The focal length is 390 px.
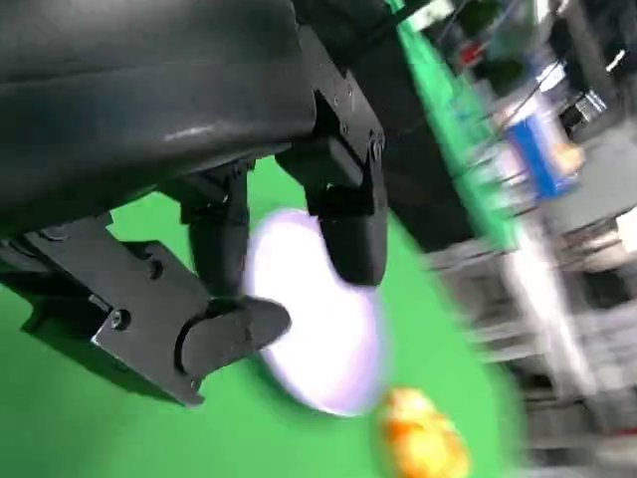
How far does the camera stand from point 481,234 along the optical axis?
3.573ft

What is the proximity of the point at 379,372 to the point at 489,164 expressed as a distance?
84.0 cm

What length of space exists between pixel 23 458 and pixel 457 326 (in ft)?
2.061

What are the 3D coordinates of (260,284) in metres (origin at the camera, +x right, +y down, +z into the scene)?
(-0.055, 0.038, 0.341)

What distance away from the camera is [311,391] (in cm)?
33.4

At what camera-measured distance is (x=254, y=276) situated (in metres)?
0.337

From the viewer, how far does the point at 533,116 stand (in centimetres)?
107.4

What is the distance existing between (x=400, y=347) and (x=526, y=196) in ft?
2.812

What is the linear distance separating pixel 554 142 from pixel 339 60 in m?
0.672

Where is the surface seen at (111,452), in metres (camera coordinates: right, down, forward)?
(-0.114, 0.114, 0.208)

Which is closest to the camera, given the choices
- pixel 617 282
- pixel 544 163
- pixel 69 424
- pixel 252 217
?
pixel 69 424

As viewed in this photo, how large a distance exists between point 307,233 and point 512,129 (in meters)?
0.915

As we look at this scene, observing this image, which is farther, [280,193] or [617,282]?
[617,282]

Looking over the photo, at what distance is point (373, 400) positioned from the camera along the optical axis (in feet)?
1.331

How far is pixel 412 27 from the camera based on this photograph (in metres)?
0.951

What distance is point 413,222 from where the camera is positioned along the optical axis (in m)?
1.110

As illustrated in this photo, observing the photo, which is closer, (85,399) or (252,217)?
(85,399)

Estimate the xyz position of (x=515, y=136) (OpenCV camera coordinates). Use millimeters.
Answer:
(536, -291, 1092)

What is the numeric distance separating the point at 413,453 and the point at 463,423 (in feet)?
0.670

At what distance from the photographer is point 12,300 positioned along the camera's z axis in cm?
20.0

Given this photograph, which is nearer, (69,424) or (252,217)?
(69,424)

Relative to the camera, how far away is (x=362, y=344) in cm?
42.1

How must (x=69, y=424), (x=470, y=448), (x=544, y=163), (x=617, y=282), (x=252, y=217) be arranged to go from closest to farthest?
(x=69, y=424)
(x=252, y=217)
(x=470, y=448)
(x=544, y=163)
(x=617, y=282)
